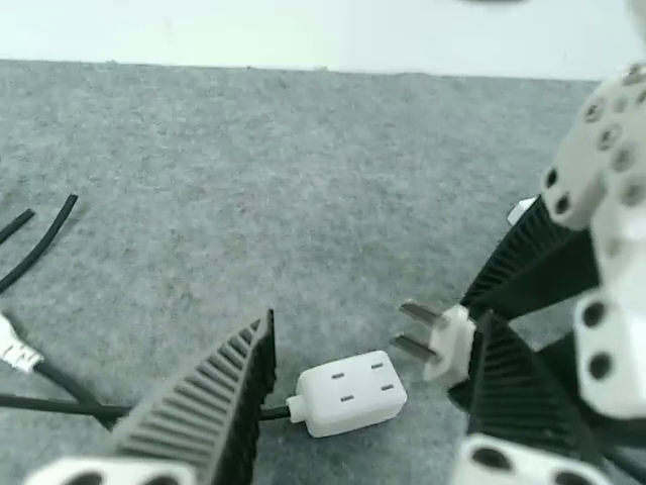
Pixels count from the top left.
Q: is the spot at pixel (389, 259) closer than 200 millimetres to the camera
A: No.
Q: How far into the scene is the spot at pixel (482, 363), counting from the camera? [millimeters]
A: About 103 millimetres.
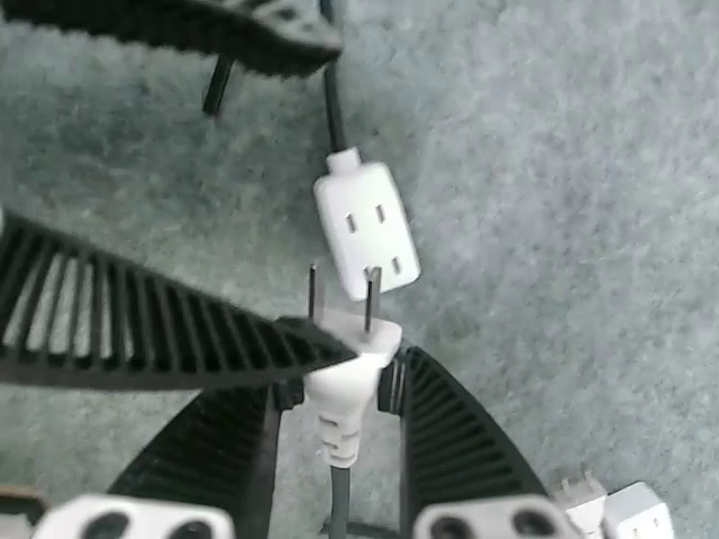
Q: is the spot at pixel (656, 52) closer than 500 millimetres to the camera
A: Yes.
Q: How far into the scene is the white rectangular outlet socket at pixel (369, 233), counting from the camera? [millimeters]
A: About 194 millimetres.
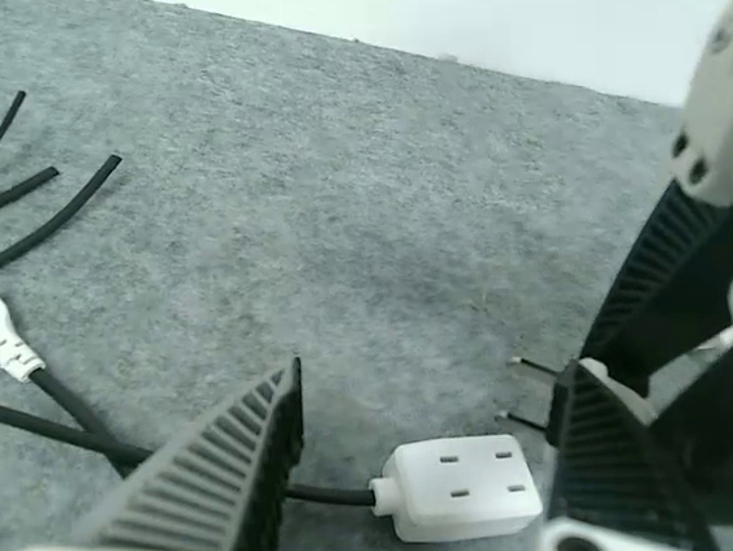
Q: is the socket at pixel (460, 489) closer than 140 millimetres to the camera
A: No.
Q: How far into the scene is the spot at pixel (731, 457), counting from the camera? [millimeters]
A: About 88 millimetres.
